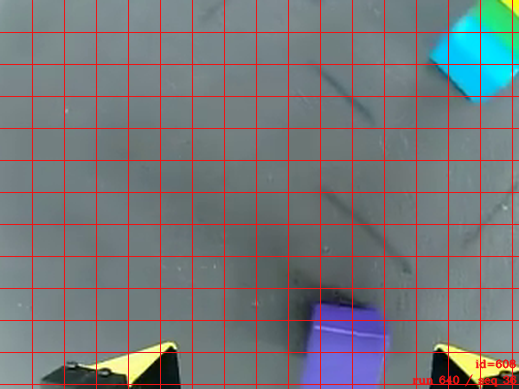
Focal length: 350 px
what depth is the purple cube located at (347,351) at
The purple cube located at (347,351) lies at roughly 117 millimetres from the camera.

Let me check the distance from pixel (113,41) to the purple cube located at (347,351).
A string stretched from pixel (113,41) to the purple cube located at (347,351) would measure 186 millimetres.

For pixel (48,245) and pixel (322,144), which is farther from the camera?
Ranking pixel (48,245) and pixel (322,144) by depth, the farther comes out as pixel (48,245).

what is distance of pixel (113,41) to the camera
Looking through the camera, pixel (113,41) is about 164 millimetres away.

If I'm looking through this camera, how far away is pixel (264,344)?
From where the picture was taken, pixel (264,344) is about 153 millimetres away.

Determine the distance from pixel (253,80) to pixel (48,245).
The distance from pixel (253,80) to pixel (48,245) is 143 millimetres.

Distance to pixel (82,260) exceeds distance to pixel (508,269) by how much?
Relative to pixel (508,269), pixel (82,260) is further back by 35 millimetres.

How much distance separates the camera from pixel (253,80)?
Pixel (253,80) is at a depth of 152 millimetres.

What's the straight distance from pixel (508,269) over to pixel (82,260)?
Pixel (508,269) and pixel (82,260) sit about 217 millimetres from each other.

